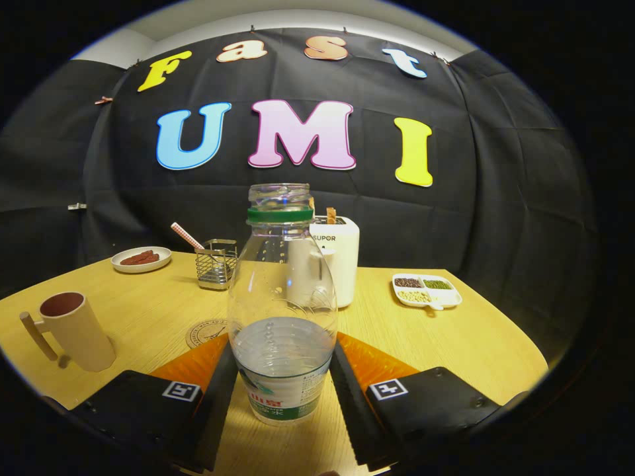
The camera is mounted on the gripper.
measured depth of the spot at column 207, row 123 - 62 cm
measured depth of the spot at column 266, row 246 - 9 cm
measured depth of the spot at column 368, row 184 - 68 cm
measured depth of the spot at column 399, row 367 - 9 cm
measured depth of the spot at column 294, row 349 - 9 cm
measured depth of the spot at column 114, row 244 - 70 cm
